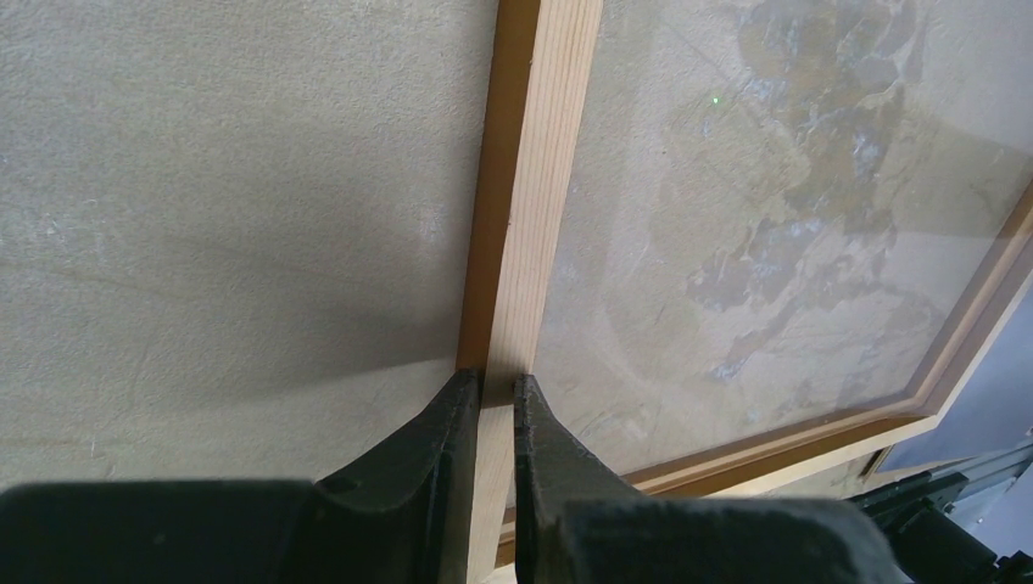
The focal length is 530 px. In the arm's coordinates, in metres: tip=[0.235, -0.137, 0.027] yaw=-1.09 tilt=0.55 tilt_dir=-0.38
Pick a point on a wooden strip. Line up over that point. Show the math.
Wooden strip: pixel (547, 29)
Spot straight below the gripper: (475, 351)
Error right in the picture ≈ 0.015 m
Error up in the picture ≈ 0.089 m
Picture right, in the arm's axes = (cos(yaw), sin(yaw)) = (cos(-1.09), sin(-1.09)) = (0.462, -0.887)
Picture up, in the arm's axes = (-sin(yaw), cos(yaw)) = (0.887, 0.462)
Move = error right × picture right + error up × picture up = 0.015 × (0.462, -0.887) + 0.089 × (0.887, 0.462) = (0.086, 0.028) m
Target = tip + move = (0.235, -0.137) + (0.086, 0.028) = (0.321, -0.109) m
Distance to move = √(0.086² + 0.028²) = 0.090 m
Lined up already (within 0.02 m)? 0.090 ≥ 0.02, so no
